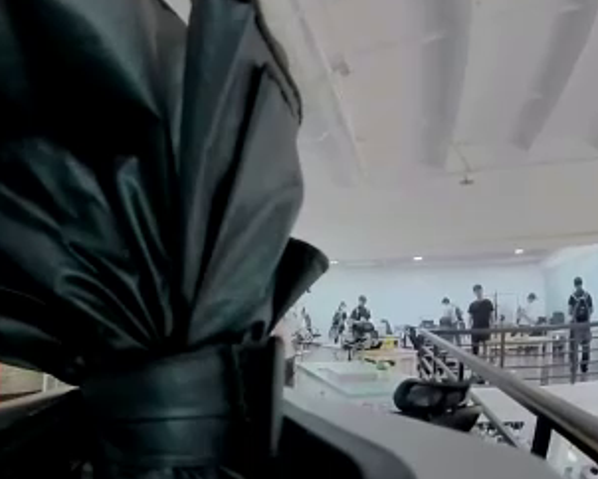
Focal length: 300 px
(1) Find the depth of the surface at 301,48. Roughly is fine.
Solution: Its depth is about 2.2 m.
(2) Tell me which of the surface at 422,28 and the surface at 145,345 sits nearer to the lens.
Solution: The surface at 145,345 is in front.
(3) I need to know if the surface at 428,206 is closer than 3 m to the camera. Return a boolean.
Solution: False
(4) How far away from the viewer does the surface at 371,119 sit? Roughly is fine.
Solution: The surface at 371,119 sits about 3.5 m away.
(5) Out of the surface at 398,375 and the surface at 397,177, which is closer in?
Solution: Should be the surface at 398,375.
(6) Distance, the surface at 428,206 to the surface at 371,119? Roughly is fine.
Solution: Estimated: 1.7 m.
